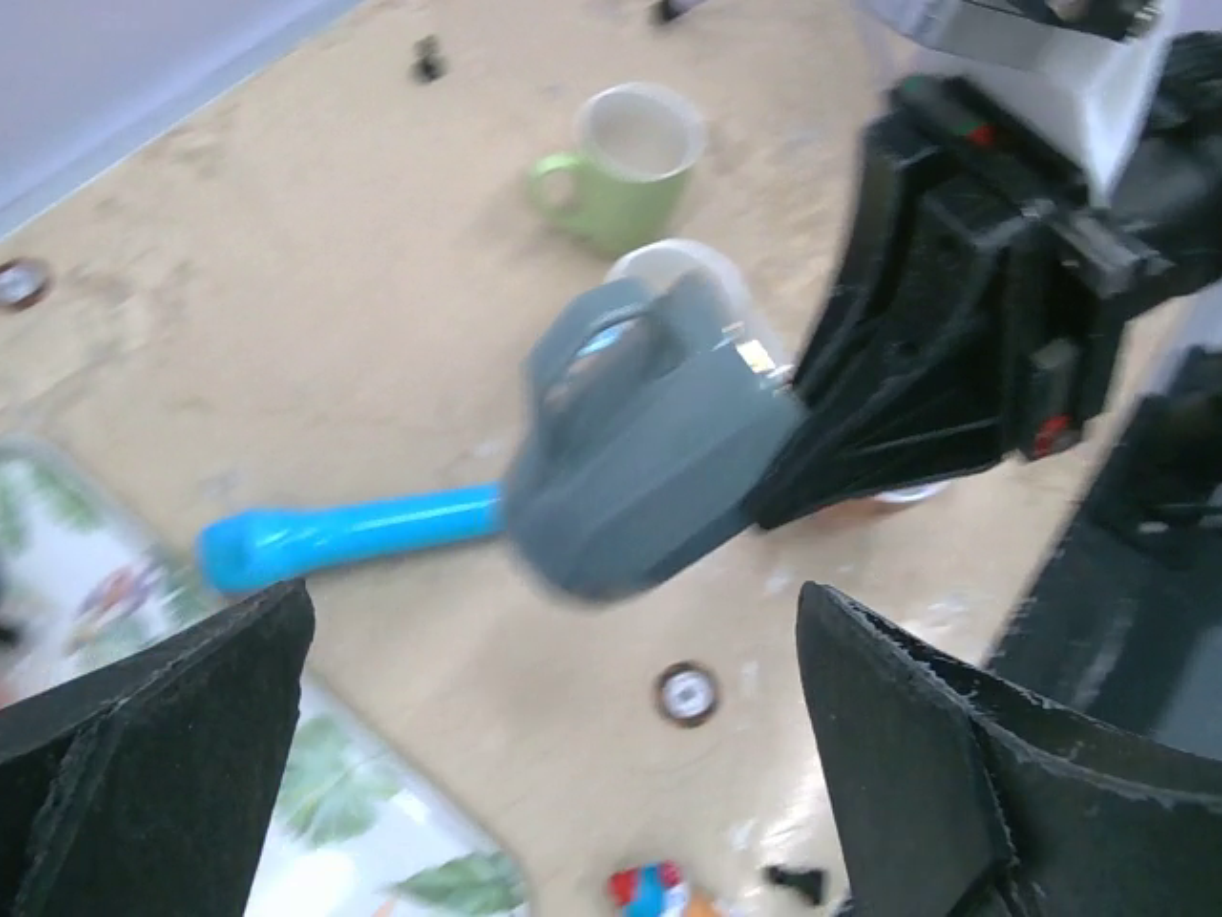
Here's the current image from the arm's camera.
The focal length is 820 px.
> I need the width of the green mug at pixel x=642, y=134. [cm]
It's about 8.0 cm across.
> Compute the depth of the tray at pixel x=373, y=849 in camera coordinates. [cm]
Close to 45.0 cm.
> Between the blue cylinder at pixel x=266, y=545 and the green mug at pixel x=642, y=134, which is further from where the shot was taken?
That's the green mug.
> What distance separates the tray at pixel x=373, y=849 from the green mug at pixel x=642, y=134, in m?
Looks like 0.494 m.
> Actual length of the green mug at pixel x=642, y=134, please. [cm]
Roughly 11.7 cm at its longest.
